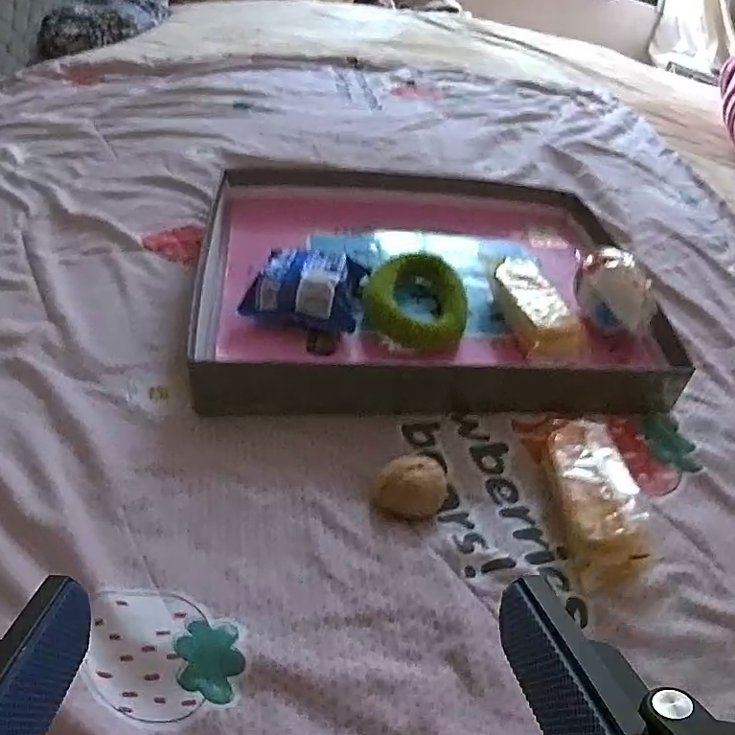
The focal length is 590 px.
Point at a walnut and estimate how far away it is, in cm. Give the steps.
Location: (411, 487)
Edge pixels: (373, 485), (447, 491)
Size in the image = √((447 - 373)² + (491 - 485)²) = 74 px
Physical size ≈ 3.5 cm
Depth = focal length · physical size / size in the image = 590 · 3.5 / 74 = 27.9 cm
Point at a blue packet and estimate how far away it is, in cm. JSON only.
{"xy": [296, 284], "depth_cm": 34.3}
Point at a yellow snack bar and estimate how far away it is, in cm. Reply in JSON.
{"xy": [540, 308], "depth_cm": 33.2}
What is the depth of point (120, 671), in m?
0.208
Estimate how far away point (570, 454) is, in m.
0.267
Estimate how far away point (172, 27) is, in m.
1.062
